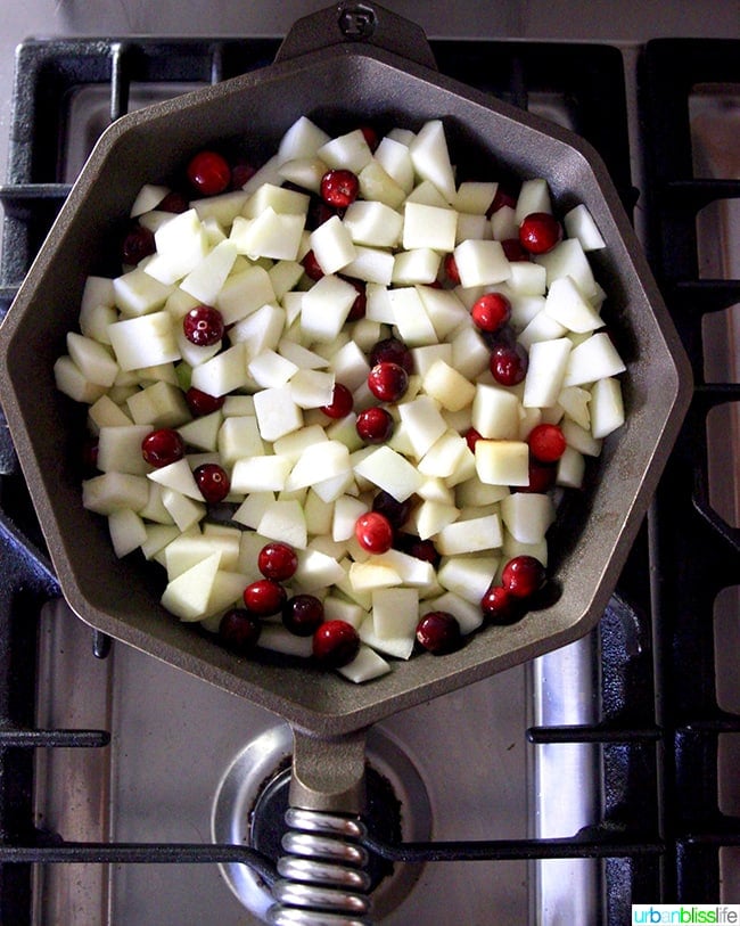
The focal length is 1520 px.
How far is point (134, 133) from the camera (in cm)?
66.5
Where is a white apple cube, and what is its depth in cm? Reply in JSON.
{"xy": [434, 158], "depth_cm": 69.7}
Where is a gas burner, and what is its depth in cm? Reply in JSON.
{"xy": [268, 809], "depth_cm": 69.5}
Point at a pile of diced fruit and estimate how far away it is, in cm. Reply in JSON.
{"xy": [342, 395], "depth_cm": 69.8}
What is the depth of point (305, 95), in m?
0.69
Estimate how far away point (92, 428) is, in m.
0.69
